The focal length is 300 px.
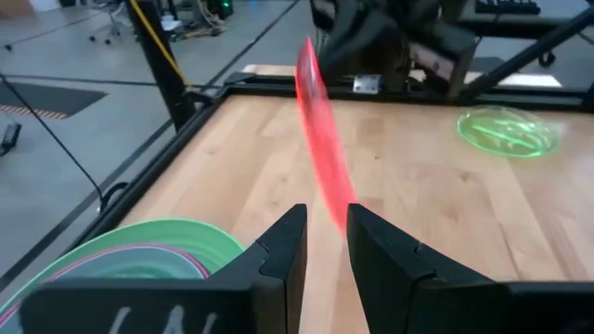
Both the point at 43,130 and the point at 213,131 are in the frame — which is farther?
the point at 43,130

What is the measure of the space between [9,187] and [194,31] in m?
3.085

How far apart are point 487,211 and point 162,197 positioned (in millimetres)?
451

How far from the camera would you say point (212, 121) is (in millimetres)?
603

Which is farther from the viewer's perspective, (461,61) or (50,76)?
(50,76)

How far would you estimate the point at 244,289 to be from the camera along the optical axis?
34 millimetres

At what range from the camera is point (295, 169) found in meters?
0.475

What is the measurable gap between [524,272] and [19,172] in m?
2.601

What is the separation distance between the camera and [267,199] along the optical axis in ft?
1.407

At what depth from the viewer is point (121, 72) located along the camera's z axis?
3139 mm

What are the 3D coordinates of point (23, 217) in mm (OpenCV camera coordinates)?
(-1492, 256, 1608)

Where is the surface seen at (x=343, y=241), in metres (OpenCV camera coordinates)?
(0.054, 0.087, 0.364)

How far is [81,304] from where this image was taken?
0.035m

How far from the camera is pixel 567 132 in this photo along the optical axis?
1.689 feet

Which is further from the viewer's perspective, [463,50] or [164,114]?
[164,114]

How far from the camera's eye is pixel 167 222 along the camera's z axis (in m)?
0.343

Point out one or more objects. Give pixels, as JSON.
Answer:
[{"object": "pink plate", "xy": [319, 130]}]

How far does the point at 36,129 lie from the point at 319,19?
112.67 inches
